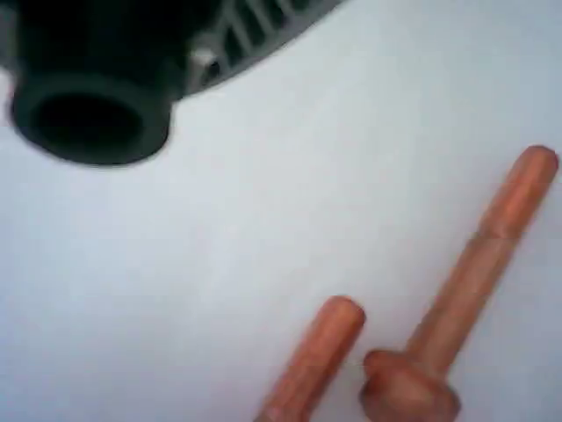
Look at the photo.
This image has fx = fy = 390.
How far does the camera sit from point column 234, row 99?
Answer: approx. 183 mm
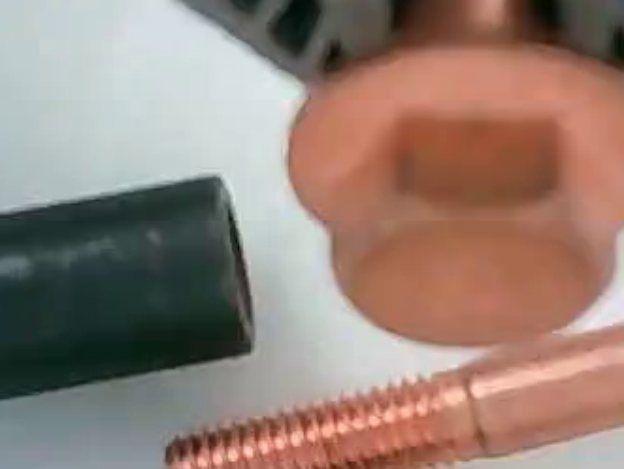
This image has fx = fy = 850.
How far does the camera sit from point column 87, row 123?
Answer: approx. 194 mm
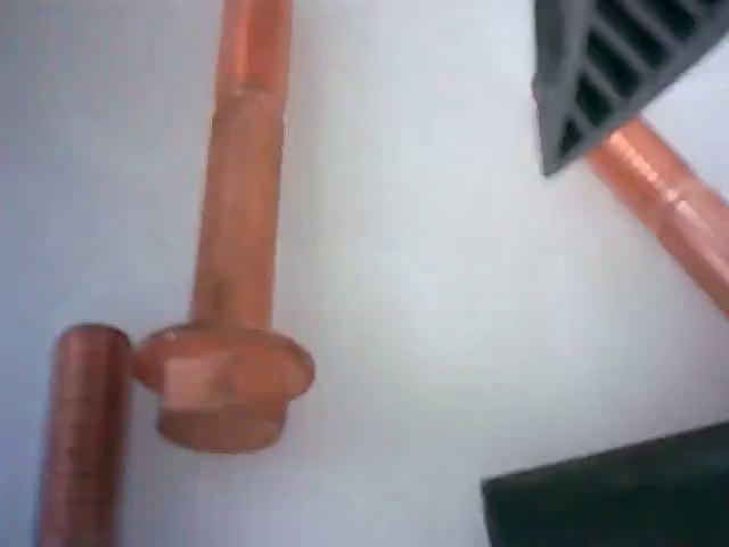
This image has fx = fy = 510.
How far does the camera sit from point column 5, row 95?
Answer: approx. 148 mm
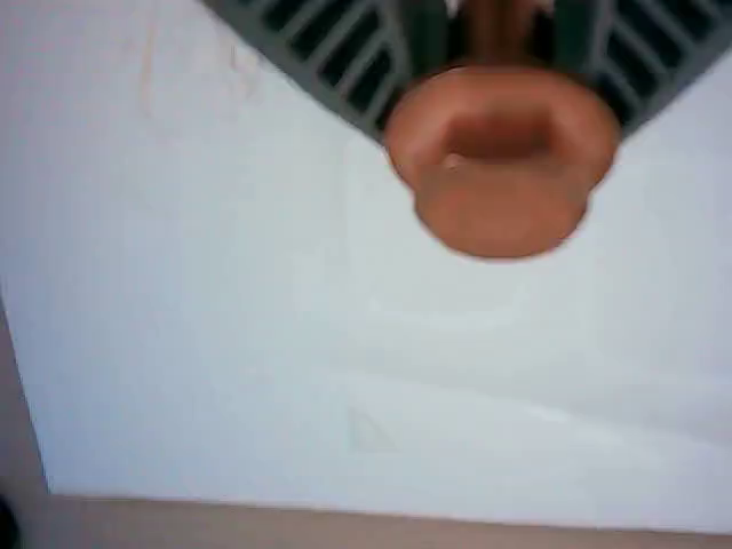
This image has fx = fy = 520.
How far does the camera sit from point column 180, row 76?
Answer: approx. 219 mm
